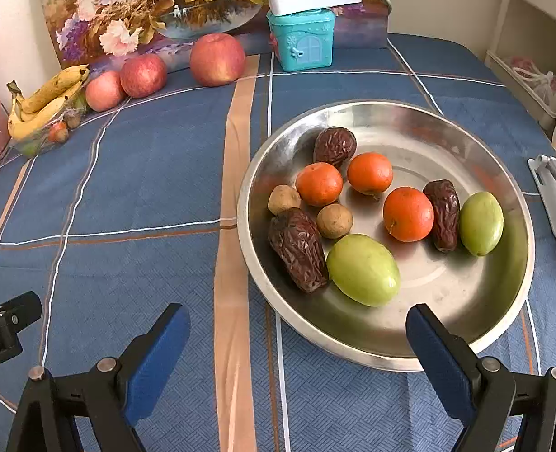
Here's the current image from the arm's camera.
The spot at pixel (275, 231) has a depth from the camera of 176 mm.
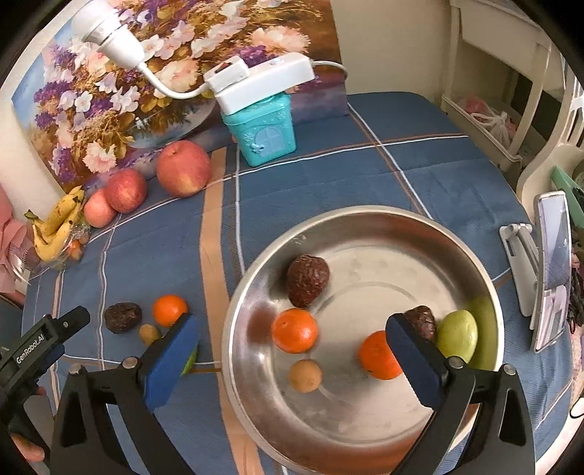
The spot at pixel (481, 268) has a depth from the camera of 140 mm.
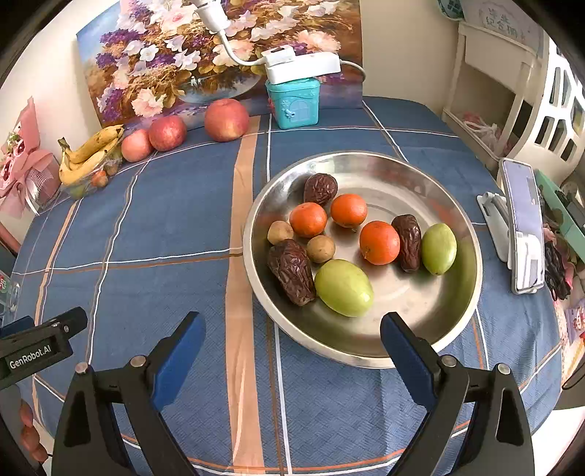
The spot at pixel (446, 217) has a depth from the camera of 204 mm.
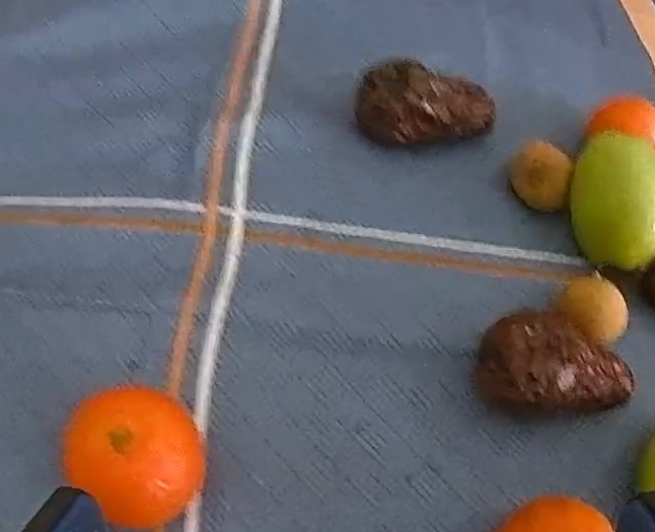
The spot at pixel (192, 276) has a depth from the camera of 205 mm.
